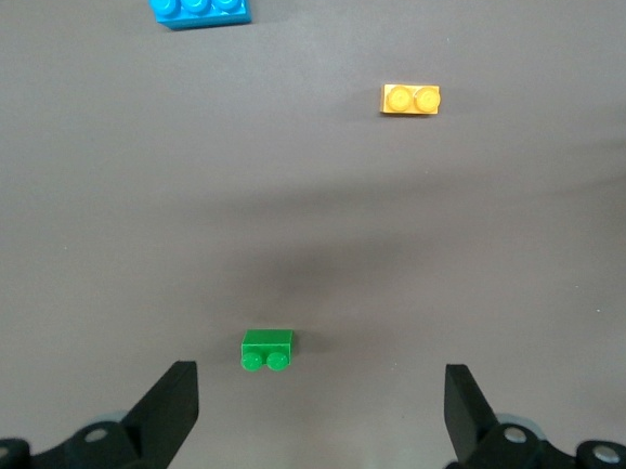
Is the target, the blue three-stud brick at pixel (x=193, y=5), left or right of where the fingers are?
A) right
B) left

B)

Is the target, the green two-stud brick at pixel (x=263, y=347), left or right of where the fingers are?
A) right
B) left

B)

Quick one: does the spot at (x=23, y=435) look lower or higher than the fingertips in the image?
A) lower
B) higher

A)

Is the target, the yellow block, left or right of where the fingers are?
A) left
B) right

B)

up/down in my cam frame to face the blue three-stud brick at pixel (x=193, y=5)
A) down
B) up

B)

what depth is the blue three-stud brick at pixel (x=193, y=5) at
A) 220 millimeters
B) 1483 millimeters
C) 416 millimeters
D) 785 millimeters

C)

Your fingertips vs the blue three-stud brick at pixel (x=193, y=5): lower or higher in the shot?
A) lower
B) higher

A)

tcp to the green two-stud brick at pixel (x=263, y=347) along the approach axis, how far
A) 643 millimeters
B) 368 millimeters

B)

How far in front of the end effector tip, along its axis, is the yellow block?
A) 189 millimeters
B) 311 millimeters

B)

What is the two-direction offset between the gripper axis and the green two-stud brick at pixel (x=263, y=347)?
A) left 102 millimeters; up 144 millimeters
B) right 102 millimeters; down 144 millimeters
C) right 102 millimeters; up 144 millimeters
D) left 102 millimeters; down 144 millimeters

D)

